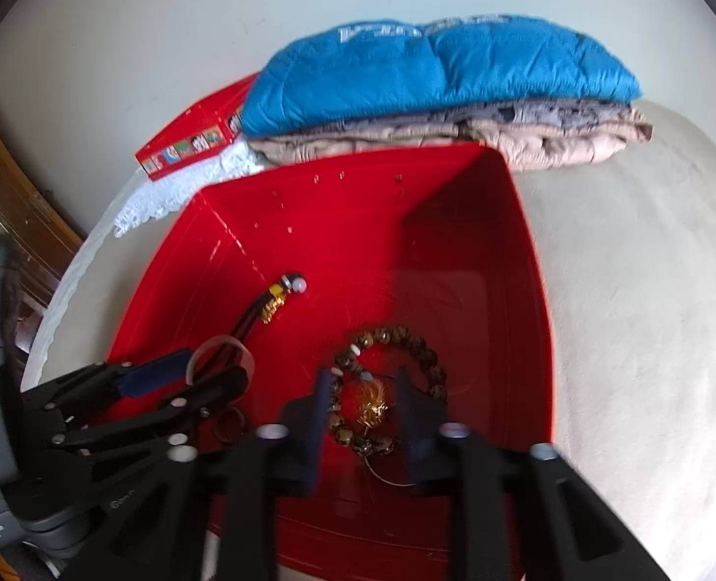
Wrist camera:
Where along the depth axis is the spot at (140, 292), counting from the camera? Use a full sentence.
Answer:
From the viewpoint of this photo, the spot at (140, 292) is 181 mm away.
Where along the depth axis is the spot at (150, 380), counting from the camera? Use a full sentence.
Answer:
From the viewpoint of this photo, the spot at (150, 380) is 145 mm away.
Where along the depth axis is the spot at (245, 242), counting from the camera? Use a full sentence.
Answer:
From the viewpoint of this photo, the spot at (245, 242) is 277 mm away.
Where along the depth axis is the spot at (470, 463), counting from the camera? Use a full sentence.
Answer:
From the viewpoint of this photo, the spot at (470, 463) is 59 mm away.
